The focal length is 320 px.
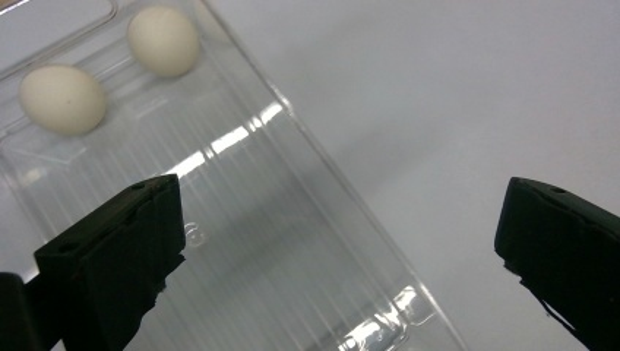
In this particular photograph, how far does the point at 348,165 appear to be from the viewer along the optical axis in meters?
0.211

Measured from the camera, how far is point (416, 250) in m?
0.204

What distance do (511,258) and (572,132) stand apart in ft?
0.651

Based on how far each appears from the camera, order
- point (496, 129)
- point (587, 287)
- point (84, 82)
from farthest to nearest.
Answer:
point (496, 129) → point (84, 82) → point (587, 287)

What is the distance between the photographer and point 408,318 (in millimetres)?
197

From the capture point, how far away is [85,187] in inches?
7.96

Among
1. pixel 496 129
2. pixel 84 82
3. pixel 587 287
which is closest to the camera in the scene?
pixel 587 287

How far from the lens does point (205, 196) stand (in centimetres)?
20.4

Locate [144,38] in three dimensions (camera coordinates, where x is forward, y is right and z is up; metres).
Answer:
(0.177, -0.093, 0.077)

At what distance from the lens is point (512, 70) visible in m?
0.228

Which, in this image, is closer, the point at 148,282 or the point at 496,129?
the point at 148,282

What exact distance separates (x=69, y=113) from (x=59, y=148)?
0.106 feet

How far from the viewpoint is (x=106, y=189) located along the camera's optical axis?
202 millimetres

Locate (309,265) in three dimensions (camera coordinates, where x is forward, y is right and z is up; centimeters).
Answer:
(20.0, -0.1, -5.6)

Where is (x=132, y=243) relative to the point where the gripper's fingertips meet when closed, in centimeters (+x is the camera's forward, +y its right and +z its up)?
(-4.6, -4.8, -0.7)

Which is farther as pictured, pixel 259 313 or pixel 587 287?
pixel 259 313

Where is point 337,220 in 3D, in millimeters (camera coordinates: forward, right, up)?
(205, 17, -29)

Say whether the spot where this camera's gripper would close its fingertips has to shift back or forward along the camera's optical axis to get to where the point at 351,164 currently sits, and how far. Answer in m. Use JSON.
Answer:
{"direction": "forward", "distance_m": 0.098}

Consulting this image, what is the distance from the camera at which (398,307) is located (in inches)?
7.77

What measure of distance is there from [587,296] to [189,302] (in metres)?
0.191

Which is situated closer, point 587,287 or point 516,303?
point 587,287

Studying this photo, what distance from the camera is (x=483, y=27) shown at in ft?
0.764

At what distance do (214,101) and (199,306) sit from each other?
132 millimetres

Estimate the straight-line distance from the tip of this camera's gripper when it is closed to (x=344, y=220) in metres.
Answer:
0.095

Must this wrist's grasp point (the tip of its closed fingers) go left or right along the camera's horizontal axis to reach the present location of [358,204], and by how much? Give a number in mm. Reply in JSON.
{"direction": "right", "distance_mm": 22}

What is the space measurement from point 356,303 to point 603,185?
18.9 cm

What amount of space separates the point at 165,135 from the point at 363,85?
0.138 m
